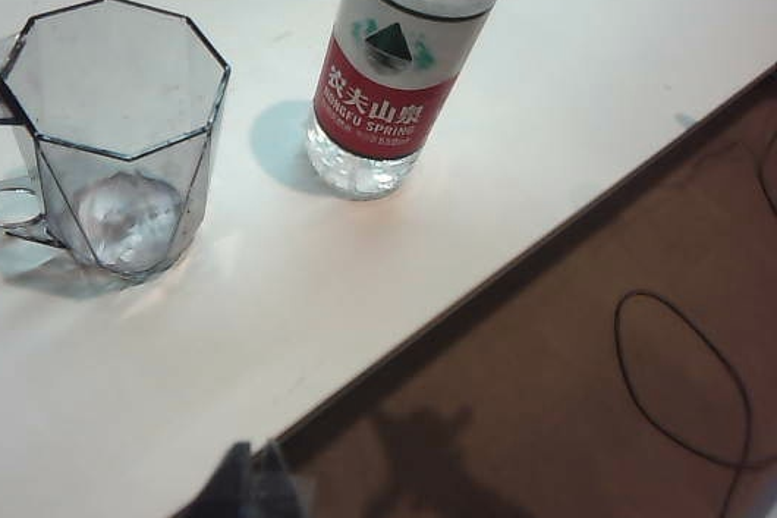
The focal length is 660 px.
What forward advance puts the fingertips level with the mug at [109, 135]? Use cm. 21cm
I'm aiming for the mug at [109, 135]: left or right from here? left
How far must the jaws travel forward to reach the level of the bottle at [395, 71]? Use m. 0.20m
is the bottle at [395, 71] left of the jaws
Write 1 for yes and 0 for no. 0
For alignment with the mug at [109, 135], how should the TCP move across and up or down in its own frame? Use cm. left 9cm and down 4cm
